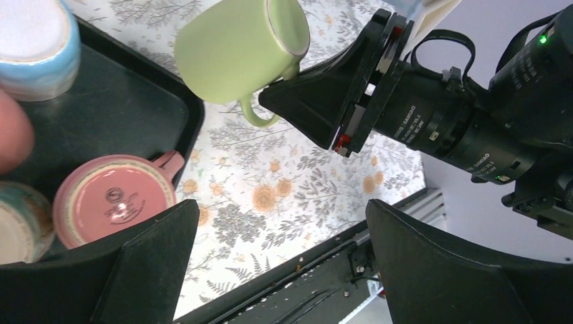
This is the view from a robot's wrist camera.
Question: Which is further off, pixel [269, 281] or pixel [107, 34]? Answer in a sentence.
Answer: Between pixel [269, 281] and pixel [107, 34], the greater distance from the camera belongs to pixel [269, 281].

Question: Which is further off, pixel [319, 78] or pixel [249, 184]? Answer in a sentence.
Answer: Between pixel [319, 78] and pixel [249, 184], the greater distance from the camera belongs to pixel [249, 184].

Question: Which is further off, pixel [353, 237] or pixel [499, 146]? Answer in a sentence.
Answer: Between pixel [353, 237] and pixel [499, 146], the greater distance from the camera belongs to pixel [353, 237].

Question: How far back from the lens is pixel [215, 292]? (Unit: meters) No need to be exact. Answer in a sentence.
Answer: The range from the camera to pixel [215, 292] is 0.39 m.

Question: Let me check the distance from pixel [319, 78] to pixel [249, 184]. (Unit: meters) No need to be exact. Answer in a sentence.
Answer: In the real scene, pixel [319, 78] and pixel [249, 184] are separated by 0.25 m, point to point.

